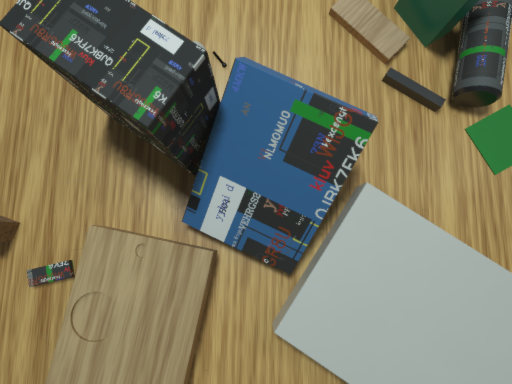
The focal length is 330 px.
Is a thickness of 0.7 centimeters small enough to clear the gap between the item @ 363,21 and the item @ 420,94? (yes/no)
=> yes
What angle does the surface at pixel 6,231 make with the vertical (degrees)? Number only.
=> 0
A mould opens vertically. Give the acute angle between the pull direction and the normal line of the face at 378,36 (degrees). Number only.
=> 0
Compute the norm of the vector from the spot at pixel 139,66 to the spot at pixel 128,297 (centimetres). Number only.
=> 24.9
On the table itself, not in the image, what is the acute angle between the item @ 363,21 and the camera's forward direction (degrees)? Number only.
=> 45
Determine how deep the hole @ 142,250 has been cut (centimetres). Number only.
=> 0.3
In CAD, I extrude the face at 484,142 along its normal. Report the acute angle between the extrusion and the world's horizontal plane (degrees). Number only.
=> 90
